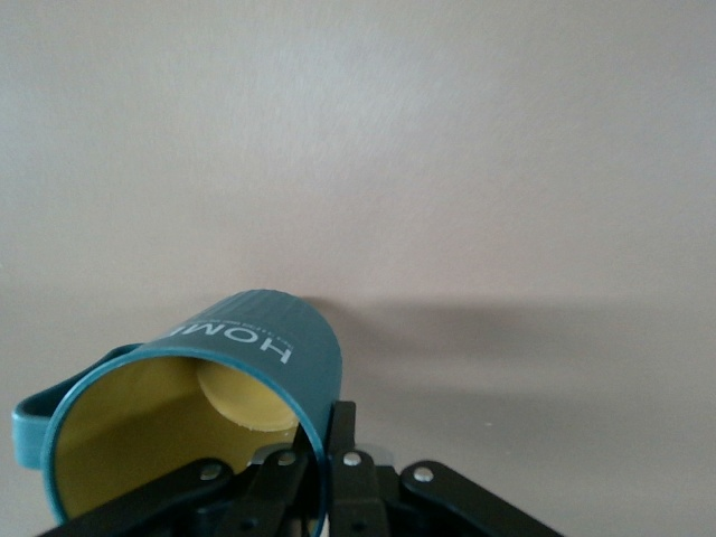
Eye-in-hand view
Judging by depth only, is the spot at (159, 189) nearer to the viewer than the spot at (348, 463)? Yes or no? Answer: no
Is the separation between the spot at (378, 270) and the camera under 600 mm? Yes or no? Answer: yes
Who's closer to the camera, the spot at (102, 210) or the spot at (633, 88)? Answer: the spot at (633, 88)
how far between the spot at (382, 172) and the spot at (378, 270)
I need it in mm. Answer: ~55 mm
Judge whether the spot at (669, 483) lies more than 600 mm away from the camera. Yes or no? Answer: no
